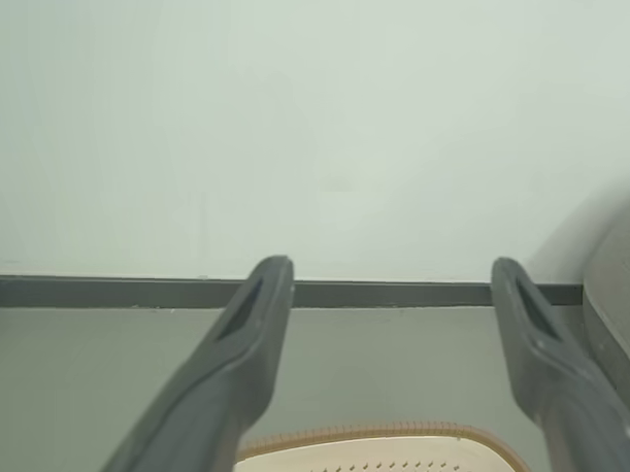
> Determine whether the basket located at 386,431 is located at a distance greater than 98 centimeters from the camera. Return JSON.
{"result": false}
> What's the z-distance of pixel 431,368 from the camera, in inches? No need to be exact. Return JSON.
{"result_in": 26}
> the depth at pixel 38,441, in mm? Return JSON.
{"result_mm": 532}
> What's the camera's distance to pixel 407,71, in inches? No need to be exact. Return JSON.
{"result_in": 20}
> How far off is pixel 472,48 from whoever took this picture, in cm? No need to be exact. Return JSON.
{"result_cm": 51}
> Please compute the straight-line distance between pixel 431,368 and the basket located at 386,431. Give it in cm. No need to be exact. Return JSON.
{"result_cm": 27}
